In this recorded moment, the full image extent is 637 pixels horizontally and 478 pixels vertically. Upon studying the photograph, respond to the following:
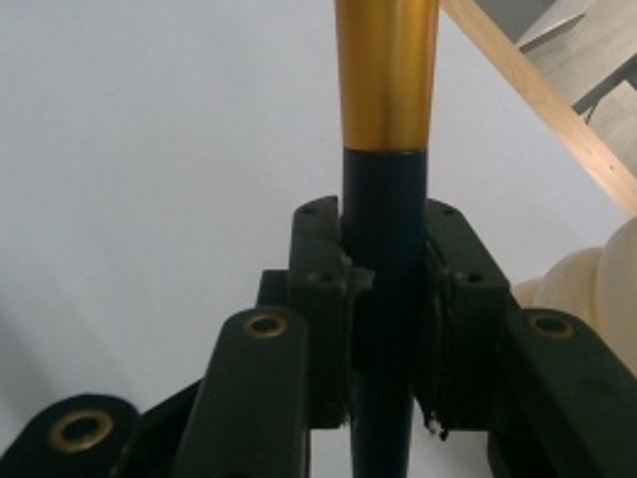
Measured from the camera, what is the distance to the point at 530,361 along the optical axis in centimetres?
6.5

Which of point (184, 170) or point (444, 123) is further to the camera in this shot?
point (444, 123)

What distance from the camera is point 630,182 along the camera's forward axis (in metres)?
0.437

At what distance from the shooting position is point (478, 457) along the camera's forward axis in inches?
8.59

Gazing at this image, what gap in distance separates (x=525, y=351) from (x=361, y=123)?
39mm

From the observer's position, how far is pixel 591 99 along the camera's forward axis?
1578 millimetres

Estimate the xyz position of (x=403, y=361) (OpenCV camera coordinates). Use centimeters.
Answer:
(1.4, 2.1, 9.1)

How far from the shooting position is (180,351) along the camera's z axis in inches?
7.33

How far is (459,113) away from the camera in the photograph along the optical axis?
333 millimetres

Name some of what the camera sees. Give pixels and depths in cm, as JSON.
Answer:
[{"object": "stick", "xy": [390, 37], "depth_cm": 7.2}]

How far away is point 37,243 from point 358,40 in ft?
0.498

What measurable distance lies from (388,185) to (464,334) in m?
0.025

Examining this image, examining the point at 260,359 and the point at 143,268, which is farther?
the point at 143,268

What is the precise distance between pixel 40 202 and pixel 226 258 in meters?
0.070

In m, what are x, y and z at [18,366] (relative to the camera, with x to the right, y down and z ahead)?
(-0.091, 0.038, 0.163)

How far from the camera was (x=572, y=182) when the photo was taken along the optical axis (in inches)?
13.99

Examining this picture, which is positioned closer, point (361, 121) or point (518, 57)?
point (361, 121)

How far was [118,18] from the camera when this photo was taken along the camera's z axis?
9.75 inches
